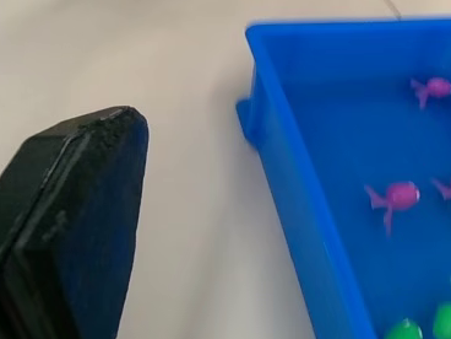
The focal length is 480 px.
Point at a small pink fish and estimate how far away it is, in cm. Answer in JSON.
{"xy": [401, 193], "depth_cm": 33.1}
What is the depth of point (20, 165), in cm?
6.7
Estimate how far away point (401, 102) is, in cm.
42.1
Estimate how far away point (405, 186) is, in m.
0.334
